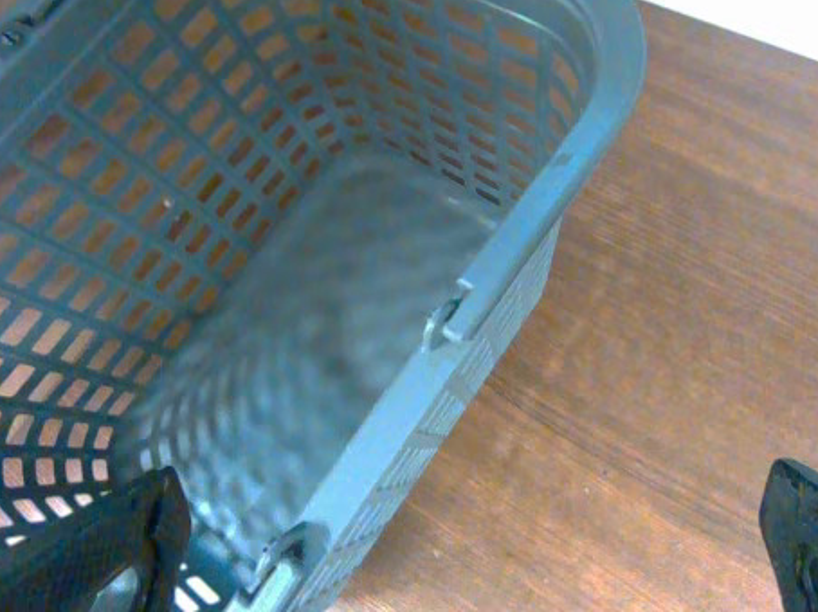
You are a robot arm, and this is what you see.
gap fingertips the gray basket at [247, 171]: 429 millimetres
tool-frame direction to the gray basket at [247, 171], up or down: down
